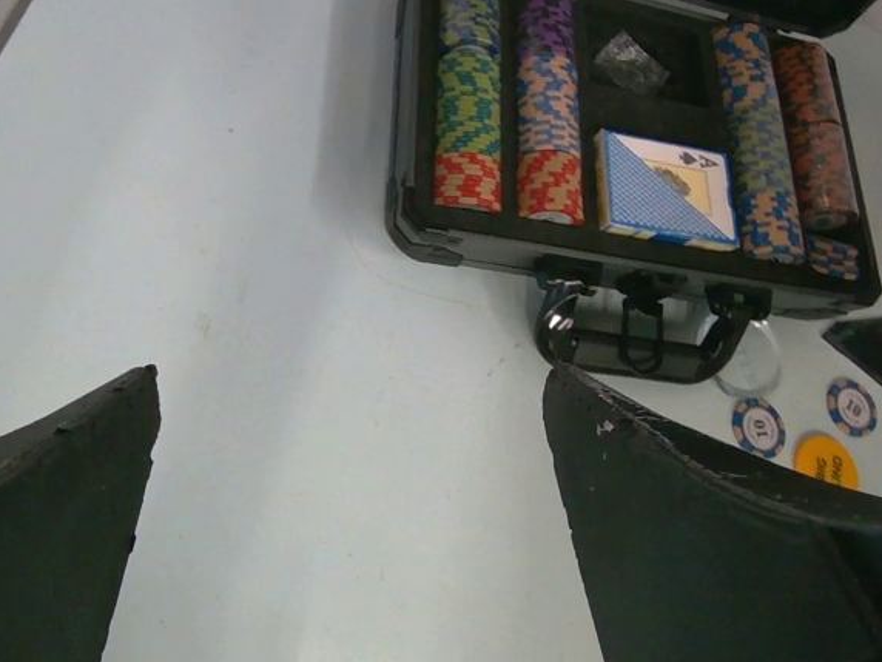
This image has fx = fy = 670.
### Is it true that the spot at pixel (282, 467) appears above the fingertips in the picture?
no

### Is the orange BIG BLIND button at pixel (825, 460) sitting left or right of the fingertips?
right

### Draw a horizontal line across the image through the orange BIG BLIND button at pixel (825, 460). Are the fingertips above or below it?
above

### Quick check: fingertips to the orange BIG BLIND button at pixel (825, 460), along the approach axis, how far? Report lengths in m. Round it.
0.12

